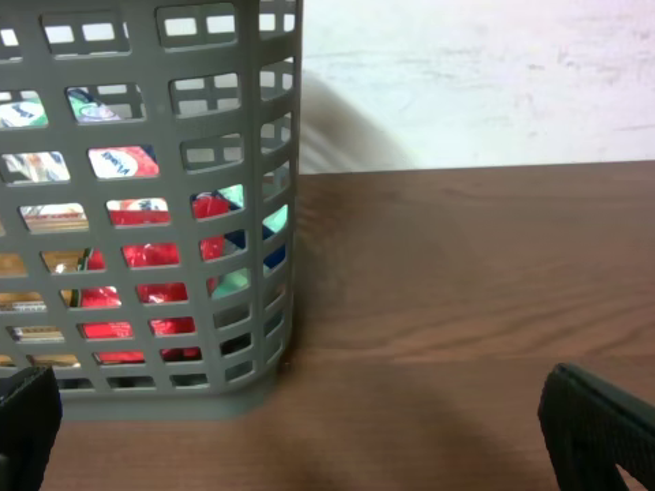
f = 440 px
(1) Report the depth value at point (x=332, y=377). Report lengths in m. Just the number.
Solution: 0.316
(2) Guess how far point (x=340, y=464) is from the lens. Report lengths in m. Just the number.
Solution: 0.260
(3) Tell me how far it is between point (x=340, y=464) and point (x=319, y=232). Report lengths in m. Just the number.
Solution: 0.270
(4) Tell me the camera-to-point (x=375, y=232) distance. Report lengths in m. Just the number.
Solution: 0.486
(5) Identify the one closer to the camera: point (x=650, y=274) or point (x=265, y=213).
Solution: point (x=265, y=213)
